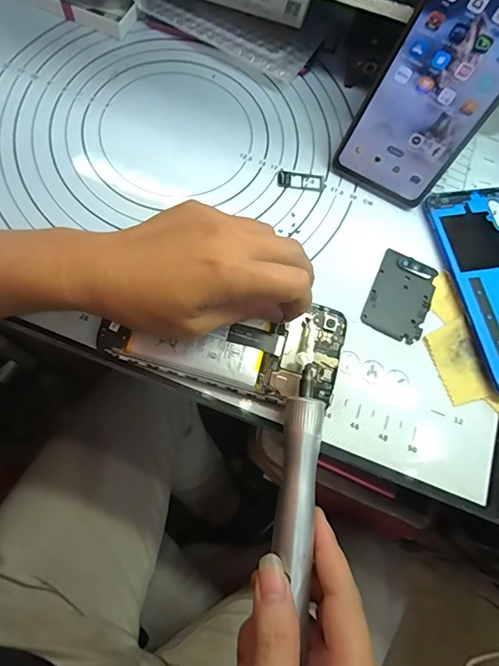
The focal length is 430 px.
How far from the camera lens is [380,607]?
0.539 meters

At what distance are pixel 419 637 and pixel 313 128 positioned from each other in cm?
109.8

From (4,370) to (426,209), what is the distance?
0.700 m

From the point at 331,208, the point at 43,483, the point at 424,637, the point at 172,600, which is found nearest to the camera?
the point at 331,208

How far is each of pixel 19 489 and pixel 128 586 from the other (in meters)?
0.160

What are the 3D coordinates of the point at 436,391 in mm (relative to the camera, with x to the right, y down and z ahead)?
(129, 39, 316)

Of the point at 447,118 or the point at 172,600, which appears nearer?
the point at 447,118

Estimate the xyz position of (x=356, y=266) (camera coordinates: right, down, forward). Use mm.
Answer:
(80, -52, 333)

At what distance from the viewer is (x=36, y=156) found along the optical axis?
1.026 ft

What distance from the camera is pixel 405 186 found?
33.8cm

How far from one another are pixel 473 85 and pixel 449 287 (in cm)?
13.7

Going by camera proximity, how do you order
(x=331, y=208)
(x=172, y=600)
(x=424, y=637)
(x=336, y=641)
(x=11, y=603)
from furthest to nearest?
(x=424, y=637), (x=172, y=600), (x=11, y=603), (x=331, y=208), (x=336, y=641)

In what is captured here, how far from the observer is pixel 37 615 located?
0.404 m

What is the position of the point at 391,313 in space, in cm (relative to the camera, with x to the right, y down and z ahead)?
(10.2, -1.6, 32.3)

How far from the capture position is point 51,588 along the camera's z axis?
41.6cm

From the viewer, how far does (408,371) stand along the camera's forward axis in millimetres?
316

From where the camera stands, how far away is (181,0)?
13.87 inches

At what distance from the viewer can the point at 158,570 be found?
538 millimetres

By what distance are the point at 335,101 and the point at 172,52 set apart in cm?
15.0

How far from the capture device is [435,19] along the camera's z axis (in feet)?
0.871

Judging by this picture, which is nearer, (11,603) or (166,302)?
(166,302)

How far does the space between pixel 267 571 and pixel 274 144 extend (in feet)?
1.007

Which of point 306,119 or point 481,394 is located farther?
point 306,119
